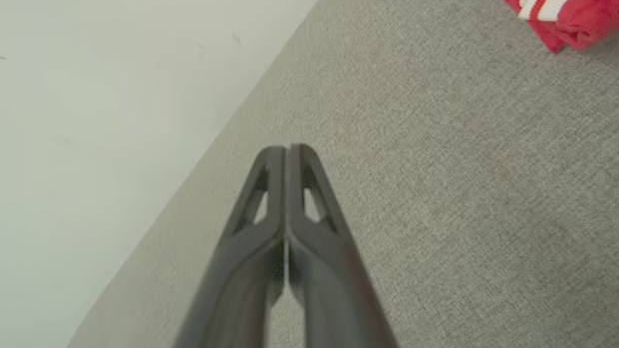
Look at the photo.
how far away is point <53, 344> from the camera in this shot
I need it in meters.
0.903 meters

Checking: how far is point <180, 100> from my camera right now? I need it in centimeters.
67.9 centimeters

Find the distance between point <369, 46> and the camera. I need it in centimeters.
36.0 centimeters

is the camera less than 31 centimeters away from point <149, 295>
No

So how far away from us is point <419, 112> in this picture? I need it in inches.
10.6 inches

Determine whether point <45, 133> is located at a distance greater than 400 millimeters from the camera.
Yes

